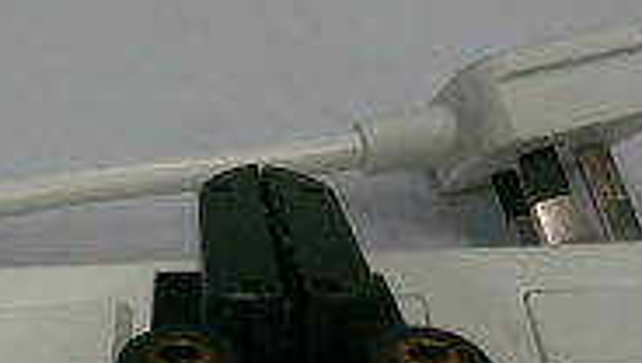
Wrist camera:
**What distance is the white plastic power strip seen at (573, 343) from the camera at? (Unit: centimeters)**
11.2 cm

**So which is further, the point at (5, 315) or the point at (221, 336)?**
the point at (5, 315)

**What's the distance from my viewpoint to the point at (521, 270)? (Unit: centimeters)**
12.0 cm

